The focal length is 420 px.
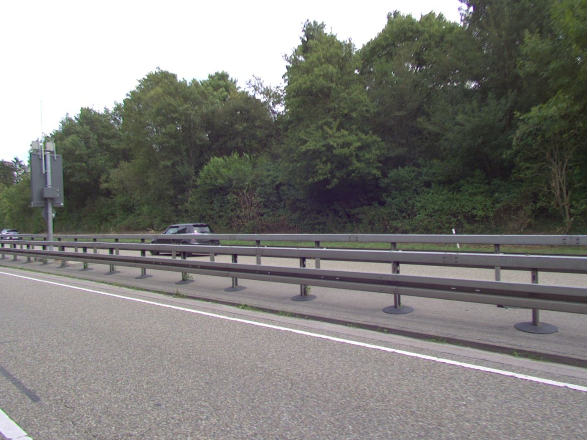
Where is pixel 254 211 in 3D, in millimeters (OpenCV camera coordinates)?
(-3095, -636, 33243)

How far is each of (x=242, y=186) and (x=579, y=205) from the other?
2271cm

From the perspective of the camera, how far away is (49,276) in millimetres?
14585

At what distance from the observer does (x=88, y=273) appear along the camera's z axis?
561 inches

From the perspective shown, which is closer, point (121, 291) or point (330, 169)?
point (121, 291)

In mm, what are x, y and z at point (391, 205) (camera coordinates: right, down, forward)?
(5952, -832, 25842)

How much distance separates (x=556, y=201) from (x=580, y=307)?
17928mm

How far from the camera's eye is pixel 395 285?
261 inches

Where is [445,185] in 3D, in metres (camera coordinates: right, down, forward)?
(8.71, -1.94, 24.54)

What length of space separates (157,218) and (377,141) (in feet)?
91.1

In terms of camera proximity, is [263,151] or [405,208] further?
[263,151]

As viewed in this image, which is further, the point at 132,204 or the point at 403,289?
the point at 132,204

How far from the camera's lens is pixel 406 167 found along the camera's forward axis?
24.9 metres

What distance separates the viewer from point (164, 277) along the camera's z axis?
1218cm

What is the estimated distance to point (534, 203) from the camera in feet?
68.1

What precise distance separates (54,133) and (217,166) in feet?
106

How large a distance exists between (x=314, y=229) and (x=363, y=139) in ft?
24.6

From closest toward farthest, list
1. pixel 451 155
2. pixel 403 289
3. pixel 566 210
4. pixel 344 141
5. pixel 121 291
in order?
1. pixel 403 289
2. pixel 121 291
3. pixel 566 210
4. pixel 344 141
5. pixel 451 155

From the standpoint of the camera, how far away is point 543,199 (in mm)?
22921

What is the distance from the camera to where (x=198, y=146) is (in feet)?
134

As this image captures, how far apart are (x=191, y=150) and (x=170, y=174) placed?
3.02 metres

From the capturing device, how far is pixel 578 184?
1961cm

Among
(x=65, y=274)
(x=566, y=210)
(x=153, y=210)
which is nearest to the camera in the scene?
(x=65, y=274)
